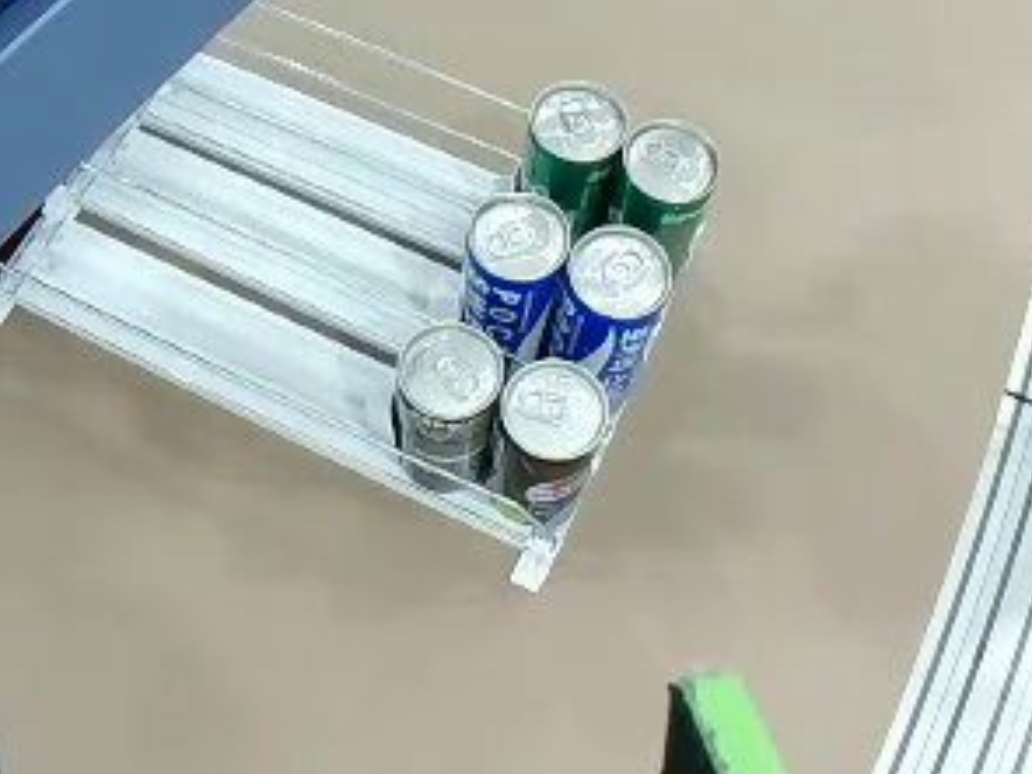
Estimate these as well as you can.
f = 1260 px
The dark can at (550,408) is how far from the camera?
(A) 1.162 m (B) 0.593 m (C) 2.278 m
(B) 0.593 m

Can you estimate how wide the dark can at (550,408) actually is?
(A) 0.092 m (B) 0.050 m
(B) 0.050 m

